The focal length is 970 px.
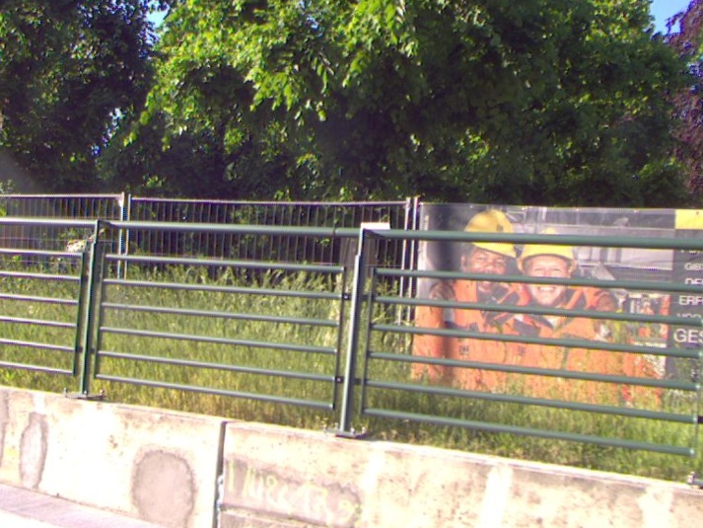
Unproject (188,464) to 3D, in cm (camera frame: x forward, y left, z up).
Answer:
(605, 104, -123)

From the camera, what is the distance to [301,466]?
5762 millimetres

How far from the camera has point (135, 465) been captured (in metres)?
6.19

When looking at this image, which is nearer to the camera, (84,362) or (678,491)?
(678,491)

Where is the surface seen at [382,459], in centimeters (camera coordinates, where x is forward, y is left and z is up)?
(557, -16, -107)

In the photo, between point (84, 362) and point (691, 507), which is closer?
point (691, 507)

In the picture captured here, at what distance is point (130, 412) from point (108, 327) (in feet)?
4.80

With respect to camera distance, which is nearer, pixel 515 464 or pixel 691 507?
pixel 691 507

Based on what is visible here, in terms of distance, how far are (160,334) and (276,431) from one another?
150 cm

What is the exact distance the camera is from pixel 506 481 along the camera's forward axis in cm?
530

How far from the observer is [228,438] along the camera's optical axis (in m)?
5.96

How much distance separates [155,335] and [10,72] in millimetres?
11567

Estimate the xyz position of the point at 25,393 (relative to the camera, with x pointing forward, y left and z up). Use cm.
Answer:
(670, 234, -88)

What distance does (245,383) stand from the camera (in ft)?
23.0

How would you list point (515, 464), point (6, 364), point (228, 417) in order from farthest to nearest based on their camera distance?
1. point (6, 364)
2. point (228, 417)
3. point (515, 464)

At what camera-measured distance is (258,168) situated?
22.5 metres

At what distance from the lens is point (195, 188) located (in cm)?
2302

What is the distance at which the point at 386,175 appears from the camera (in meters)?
14.6

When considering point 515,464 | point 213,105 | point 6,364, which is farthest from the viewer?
point 213,105

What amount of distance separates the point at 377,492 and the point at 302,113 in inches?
332

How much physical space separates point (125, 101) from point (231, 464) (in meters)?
11.7

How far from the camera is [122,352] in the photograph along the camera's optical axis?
23.5 ft

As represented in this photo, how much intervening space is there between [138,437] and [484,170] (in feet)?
45.2
